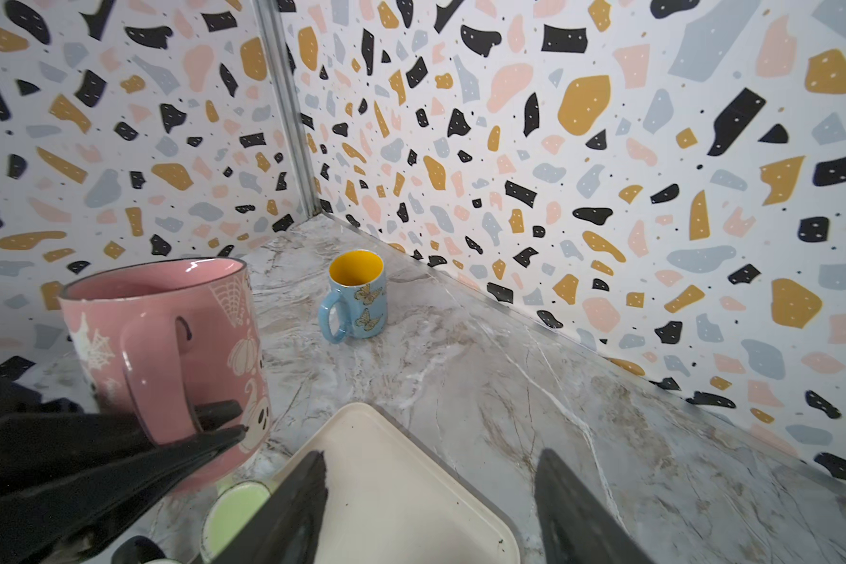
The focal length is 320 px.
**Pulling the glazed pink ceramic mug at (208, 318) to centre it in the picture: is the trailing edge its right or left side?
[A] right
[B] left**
[B] left

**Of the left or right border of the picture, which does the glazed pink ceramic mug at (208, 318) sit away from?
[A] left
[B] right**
[B] right

